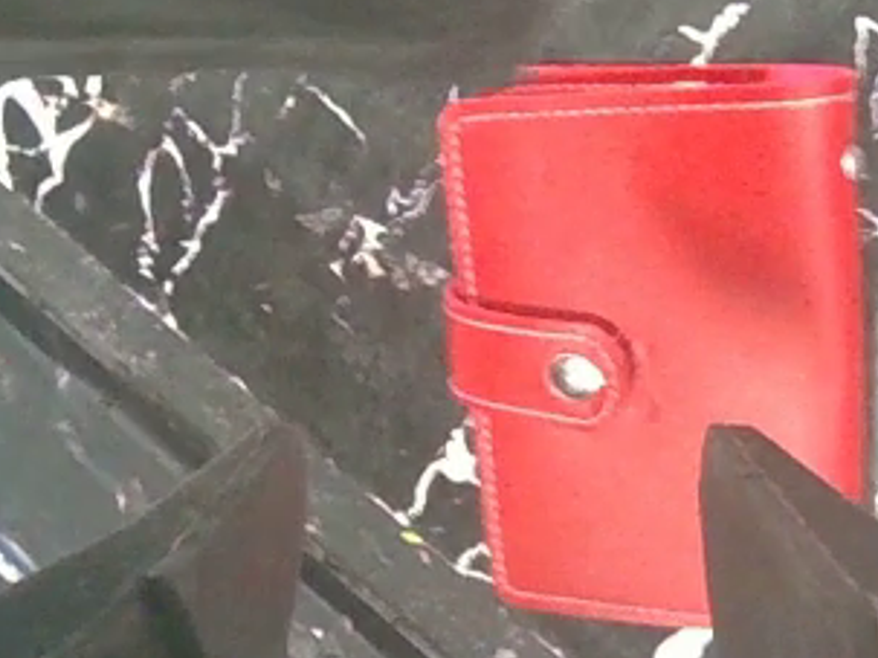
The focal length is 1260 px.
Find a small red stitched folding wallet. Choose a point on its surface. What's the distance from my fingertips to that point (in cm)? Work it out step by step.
Where the fingertips would meet: pixel (502, 447), depth ≈ 14.9 cm
Small red stitched folding wallet: pixel (656, 294), depth ≈ 23.0 cm
Ahead = object depth − fingertip depth = 23.0 − 14.9 = 8.1 cm
Right of the fingertips ≈ 2.7 cm
Down from the fingertips ≈ -1.7 cm
Distance = √(ahead² + right² + down²) = √(8.1² + 2.7² + (-1.7)²) = 8.7 cm
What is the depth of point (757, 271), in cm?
22.3
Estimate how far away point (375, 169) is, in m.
0.268
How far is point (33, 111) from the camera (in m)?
0.304
